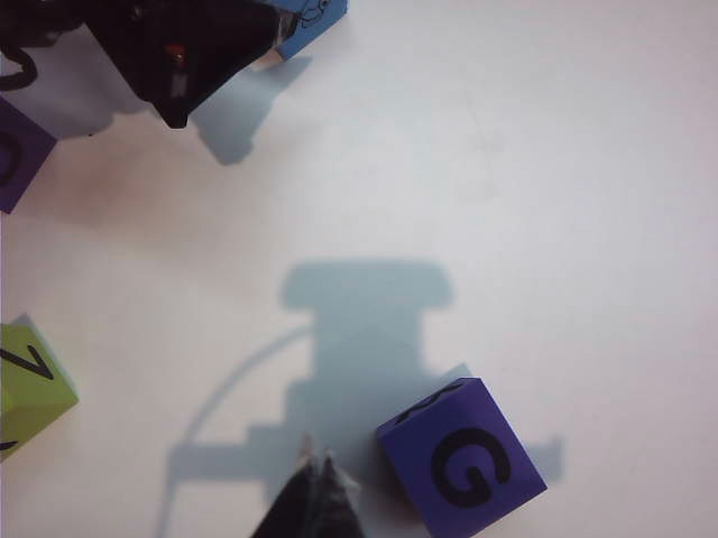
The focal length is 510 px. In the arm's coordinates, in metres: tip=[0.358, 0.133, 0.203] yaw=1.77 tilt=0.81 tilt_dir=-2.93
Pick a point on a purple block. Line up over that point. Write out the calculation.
Purple block: pixel (462, 457)
Spot straight below the gripper: (354, 427)
Offset right in the picture ~ 0.046 m
Offset up in the picture ~ -0.009 m
Picture right, in the arm's axes = (cos(yaw), sin(yaw)) = (cos(1.77), sin(1.77)) = (-0.198, 0.980)
Picture up, in the arm's axes = (-sin(yaw), cos(yaw)) = (-0.980, -0.198)
Move = offset right * picture right + offset up * picture up = 0.046 * (-0.198, 0.980) + (-0.009) * (-0.980, -0.198) = (0.000, 0.047) m
Target = tip + move = (0.358, 0.133) + (0.000, 0.047) = (0.358, 0.180) m
Length of the move = sqrt(0.000**2 + 0.047**2) = 0.047 m
Already lined up (within 0.02 m)? 0.047 >= 0.02, so no
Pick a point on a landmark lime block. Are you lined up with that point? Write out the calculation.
Landmark lime block: pixel (27, 388)
Spot straight below the gripper: (354, 427)
Offset right in the picture ~ -0.150 m
Offset up in the picture ~ 0.016 m
Picture right, in the arm's axes = (cos(yaw), sin(yaw)) = (cos(1.77), sin(1.77)) = (-0.198, 0.980)
Picture up, in the arm's axes = (-sin(yaw), cos(yaw)) = (-0.980, -0.198)
Move = offset right * picture right + offset up * picture up = -0.150 * (-0.198, 0.980) + 0.016 * (-0.980, -0.198) = (0.014, -0.150) m
Target = tip + move = (0.358, 0.133) + (0.014, -0.150) = (0.372, -0.017) m
Length of the move = sqrt(0.014**2 + (-0.150)**2) = 0.151 m
Lined up (within 0.02 m)? 0.151 >= 0.02, so no
